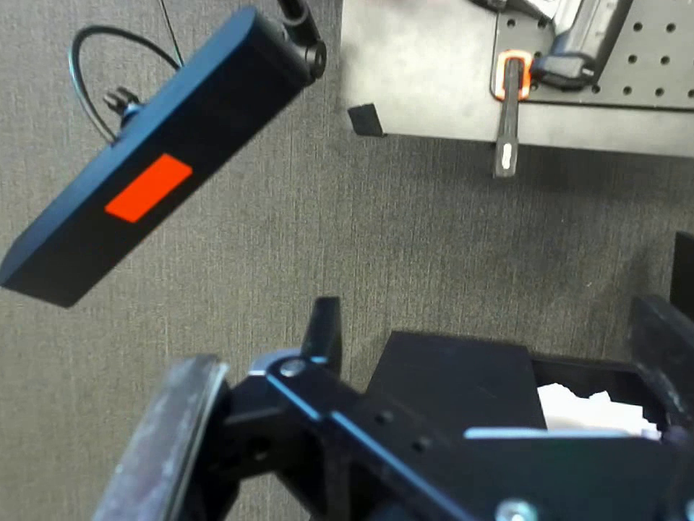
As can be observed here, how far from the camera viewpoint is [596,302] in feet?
3.971

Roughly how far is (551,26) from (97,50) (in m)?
1.324

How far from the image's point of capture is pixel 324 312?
0.148 metres

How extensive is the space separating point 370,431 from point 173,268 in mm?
1478

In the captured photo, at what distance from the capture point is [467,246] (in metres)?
1.265

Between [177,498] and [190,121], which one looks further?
[190,121]

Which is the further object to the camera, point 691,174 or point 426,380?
point 691,174

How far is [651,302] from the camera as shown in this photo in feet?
0.474

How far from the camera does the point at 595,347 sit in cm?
123.2

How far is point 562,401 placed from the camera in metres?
1.086

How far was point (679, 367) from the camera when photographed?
0.129m

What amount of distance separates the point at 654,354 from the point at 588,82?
331 mm

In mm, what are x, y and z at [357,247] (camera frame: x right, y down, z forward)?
(28, -32, 1339)

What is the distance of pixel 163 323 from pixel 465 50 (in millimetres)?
1290

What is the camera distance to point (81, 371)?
1650mm

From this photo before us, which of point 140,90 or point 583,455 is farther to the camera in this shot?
point 140,90

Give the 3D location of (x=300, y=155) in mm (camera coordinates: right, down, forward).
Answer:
(-113, -261, 1329)

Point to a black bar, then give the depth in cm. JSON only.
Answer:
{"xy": [147, 166], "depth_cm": 22.7}
